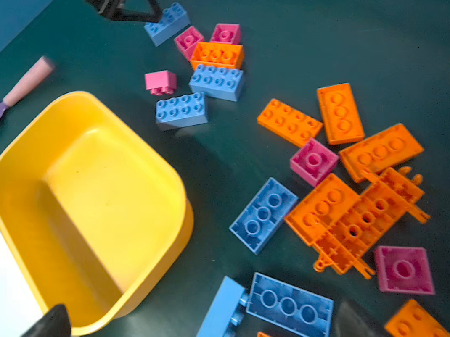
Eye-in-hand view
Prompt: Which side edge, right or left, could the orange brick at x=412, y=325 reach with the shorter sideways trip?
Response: Right

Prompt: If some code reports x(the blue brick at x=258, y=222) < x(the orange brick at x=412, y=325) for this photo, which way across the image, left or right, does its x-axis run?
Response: Right

